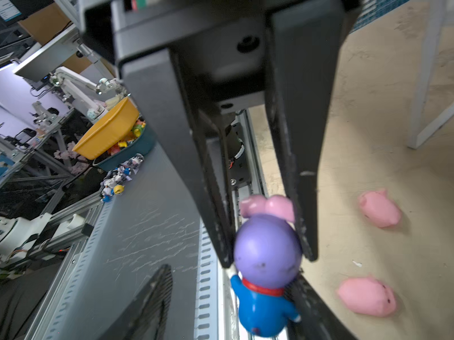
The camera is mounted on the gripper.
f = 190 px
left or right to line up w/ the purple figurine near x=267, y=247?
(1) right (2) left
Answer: 1
